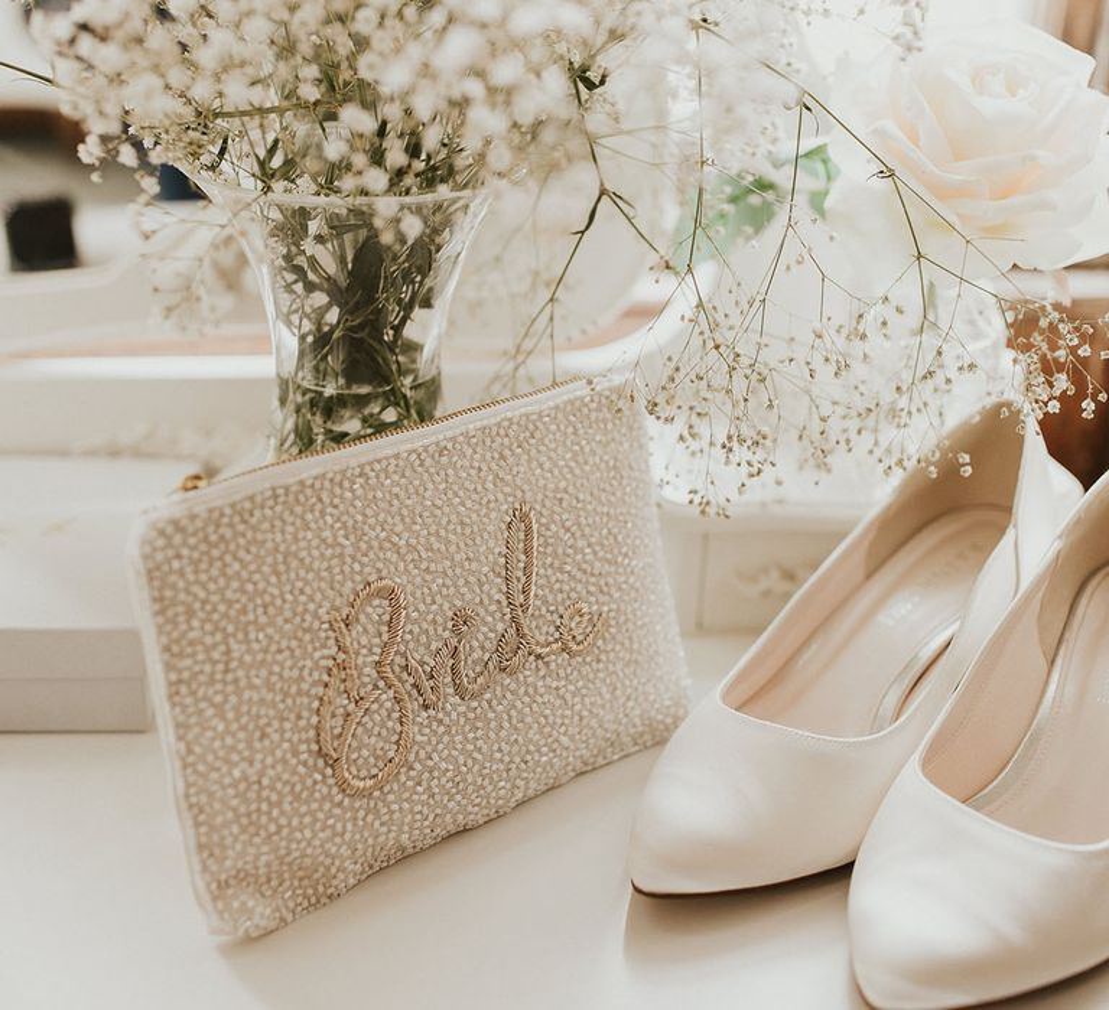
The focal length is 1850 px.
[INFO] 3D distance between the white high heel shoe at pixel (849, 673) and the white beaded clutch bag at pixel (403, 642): 20.9 centimeters
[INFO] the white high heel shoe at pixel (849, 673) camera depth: 74.2 centimeters
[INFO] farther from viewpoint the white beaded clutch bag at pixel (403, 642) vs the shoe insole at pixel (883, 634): The shoe insole
